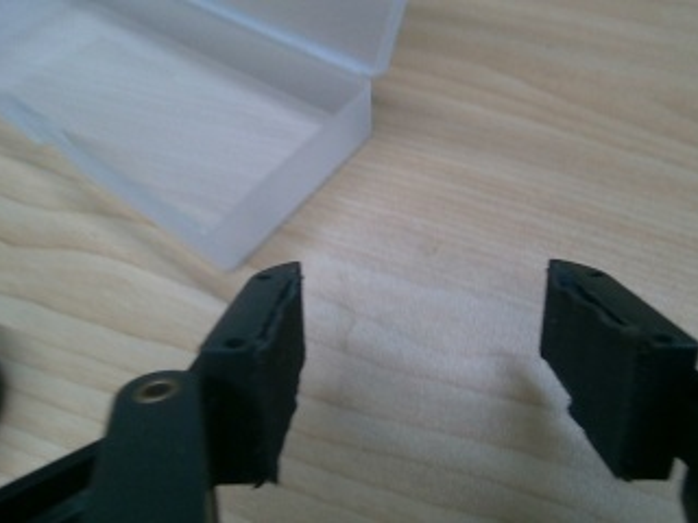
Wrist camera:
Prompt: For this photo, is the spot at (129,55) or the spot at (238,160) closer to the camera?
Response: The spot at (238,160).

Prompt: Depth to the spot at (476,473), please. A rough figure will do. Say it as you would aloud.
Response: One hundred three millimetres.

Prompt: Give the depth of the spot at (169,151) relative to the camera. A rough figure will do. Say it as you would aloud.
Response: One hundred sixty-seven millimetres.

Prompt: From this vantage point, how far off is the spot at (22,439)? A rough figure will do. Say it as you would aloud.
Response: One hundred nineteen millimetres.

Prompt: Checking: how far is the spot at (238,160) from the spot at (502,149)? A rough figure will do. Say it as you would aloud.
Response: Eighty-eight millimetres.

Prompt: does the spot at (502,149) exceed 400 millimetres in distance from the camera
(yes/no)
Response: No.

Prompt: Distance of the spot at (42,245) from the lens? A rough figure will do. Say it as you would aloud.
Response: One hundred fifty millimetres.

